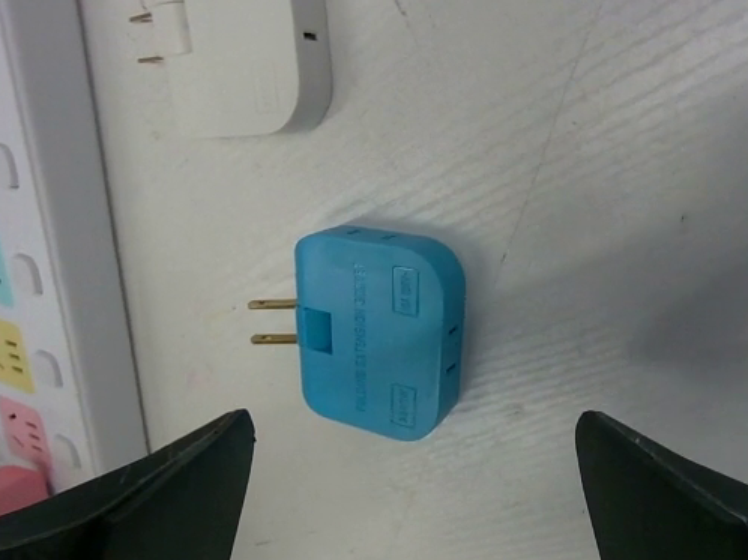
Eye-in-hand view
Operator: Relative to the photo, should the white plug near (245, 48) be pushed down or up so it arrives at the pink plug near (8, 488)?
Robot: Down.
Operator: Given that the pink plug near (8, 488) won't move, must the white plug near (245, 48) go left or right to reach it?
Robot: Left.
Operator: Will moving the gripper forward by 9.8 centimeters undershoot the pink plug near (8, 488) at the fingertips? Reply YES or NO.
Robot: NO.
